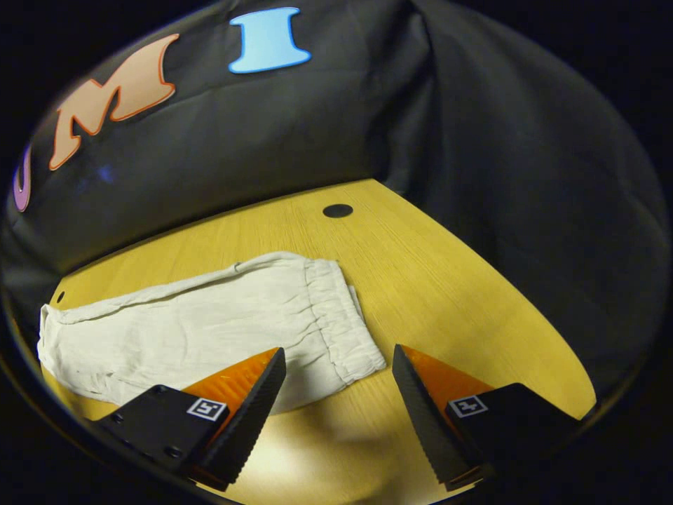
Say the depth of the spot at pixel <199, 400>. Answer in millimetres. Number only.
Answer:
59
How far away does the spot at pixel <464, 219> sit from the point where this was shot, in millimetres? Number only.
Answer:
535
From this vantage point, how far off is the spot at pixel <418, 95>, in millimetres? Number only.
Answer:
425
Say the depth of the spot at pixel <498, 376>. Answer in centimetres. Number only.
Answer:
13.4
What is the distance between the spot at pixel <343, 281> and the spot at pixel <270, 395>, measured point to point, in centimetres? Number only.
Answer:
16.2
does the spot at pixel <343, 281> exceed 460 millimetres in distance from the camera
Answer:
nope
